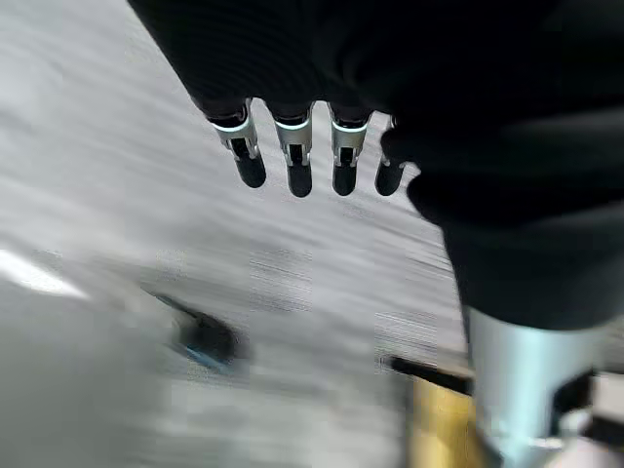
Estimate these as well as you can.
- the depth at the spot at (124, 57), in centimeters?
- Somewhere near 49.8 centimeters.
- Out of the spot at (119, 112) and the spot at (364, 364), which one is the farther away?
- It's the spot at (364, 364).
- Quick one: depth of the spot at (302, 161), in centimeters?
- Roughly 16.8 centimeters from the viewpoint.
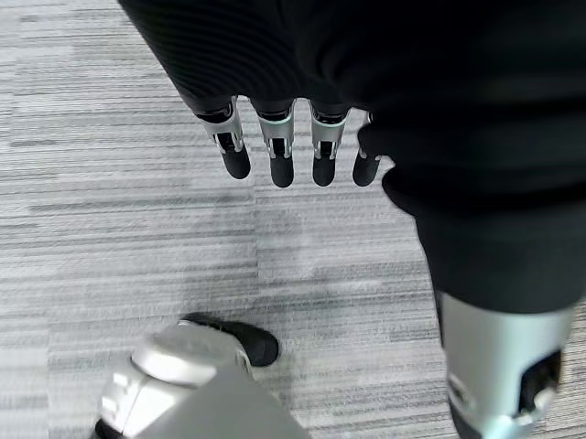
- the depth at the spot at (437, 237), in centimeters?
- Somewhere near 6.4 centimeters.
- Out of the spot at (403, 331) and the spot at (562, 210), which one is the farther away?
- It's the spot at (403, 331).
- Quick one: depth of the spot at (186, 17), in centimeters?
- Roughly 6.9 centimeters from the viewpoint.
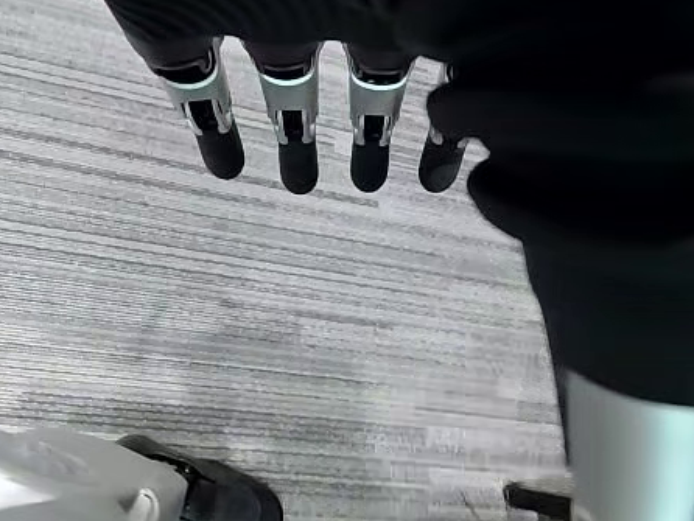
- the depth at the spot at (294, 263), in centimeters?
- Somewhere near 57.0 centimeters.
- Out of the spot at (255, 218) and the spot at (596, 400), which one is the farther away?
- It's the spot at (255, 218).
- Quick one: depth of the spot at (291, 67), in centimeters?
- Roughly 14.1 centimeters from the viewpoint.
